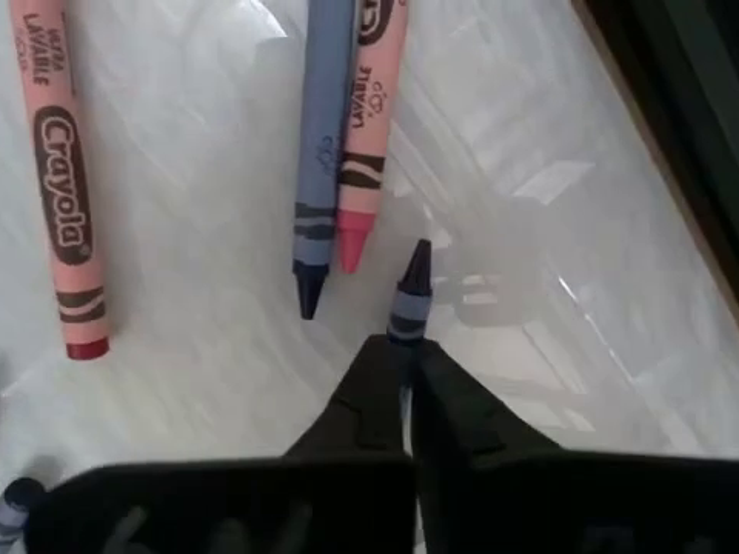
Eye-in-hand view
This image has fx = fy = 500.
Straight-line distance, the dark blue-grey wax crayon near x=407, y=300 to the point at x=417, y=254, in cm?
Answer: 0.9 centimeters
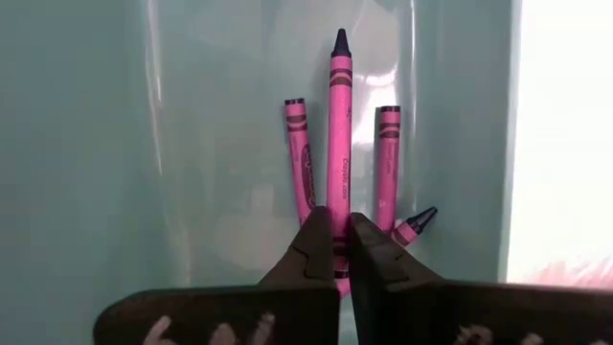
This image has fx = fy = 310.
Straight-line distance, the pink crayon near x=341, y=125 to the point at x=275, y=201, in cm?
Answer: 5.9 centimeters
